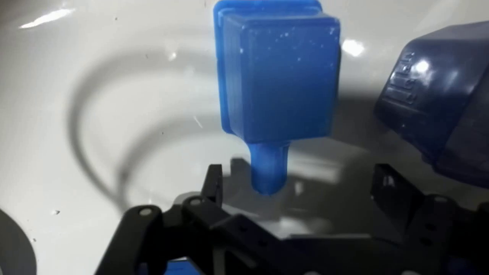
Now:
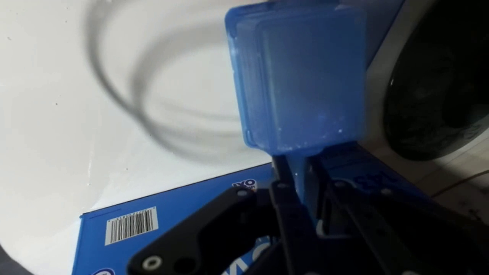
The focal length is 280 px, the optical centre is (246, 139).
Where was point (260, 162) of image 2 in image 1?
hidden
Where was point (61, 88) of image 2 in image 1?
[174, 117]
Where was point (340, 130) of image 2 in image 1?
moved
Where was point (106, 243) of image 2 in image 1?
out of view
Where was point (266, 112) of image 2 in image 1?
moved
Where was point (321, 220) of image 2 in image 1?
on the gripper
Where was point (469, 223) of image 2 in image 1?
on the gripper
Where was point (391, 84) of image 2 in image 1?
out of view
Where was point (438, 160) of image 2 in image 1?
out of view
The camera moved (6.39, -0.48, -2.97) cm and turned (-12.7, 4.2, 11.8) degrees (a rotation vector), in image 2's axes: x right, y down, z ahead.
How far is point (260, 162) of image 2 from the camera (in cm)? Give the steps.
Same point in image 1: hidden, so can't triangulate
Estimated depth ~ 28.8 cm
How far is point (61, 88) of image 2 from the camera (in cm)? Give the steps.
Same point in image 1: (174, 117)
Lens distortion: small
Corrected for the turn = (174, 117) rotated by (12.7, -4.2, -11.8) degrees = (139, 70)
Shift in x = 139 - 61 = 78 px
Pixels from centre = 139 - 246 = -107 px
Depth = (focal length * move right - pixels from centre * move ahead) / shift = (280 * 6.39 - (-107) * (-2.97)) / 78 = (1789.2 - 317.79) / 78 = 1471.41 / 78 = 18.9 cm
